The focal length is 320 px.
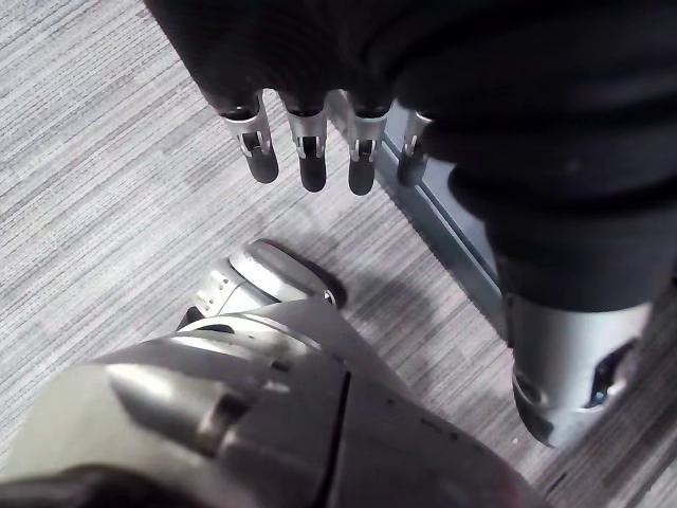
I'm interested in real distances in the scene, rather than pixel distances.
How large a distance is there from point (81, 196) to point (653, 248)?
2.125 ft

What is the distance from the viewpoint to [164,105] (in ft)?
1.685

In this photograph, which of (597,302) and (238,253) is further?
(238,253)

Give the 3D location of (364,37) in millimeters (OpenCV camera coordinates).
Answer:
(3, -44, 63)

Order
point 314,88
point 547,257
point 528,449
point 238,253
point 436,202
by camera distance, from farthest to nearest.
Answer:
1. point 528,449
2. point 238,253
3. point 436,202
4. point 314,88
5. point 547,257

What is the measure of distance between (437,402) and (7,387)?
0.675 meters

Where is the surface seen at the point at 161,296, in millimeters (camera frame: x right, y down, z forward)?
(-296, 51, 508)

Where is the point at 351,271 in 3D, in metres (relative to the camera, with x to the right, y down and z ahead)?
(0.005, 0.012, 0.544)

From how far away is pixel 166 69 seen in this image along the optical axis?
20.30 inches

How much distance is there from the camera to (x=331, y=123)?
54.7cm

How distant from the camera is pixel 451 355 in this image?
56.2 cm

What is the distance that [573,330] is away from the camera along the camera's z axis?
0.076 meters

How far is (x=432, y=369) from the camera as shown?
55.9cm

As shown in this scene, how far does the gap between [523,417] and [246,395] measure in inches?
3.60

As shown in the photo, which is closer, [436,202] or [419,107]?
[419,107]

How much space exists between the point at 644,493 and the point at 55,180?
117.3 centimetres

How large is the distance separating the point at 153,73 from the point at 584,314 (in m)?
0.652

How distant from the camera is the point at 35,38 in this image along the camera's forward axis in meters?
0.489

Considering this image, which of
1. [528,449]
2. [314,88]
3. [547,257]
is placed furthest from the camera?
[528,449]

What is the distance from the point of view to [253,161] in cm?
15.0

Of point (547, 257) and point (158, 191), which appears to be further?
point (158, 191)

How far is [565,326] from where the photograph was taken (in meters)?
0.076
